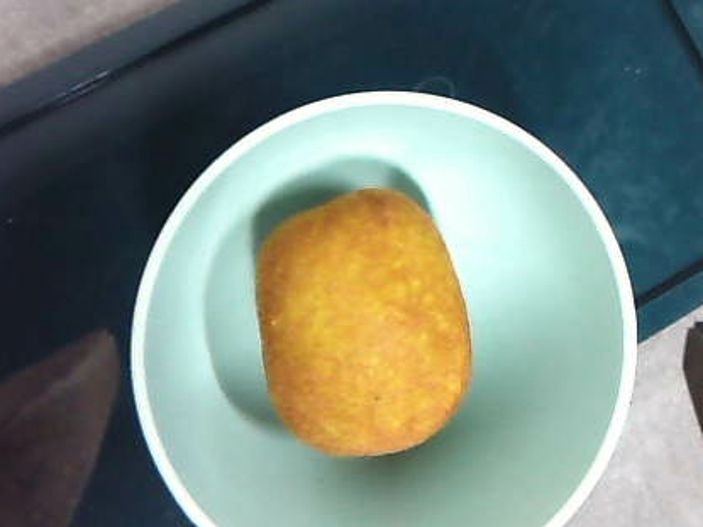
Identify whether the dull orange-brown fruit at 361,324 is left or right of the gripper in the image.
Going by the photo, left.
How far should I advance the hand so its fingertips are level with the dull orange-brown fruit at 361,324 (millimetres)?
That'd be 64 millimetres.
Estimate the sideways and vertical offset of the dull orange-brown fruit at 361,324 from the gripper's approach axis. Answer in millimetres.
You'd move 12 millimetres left and 36 millimetres down.
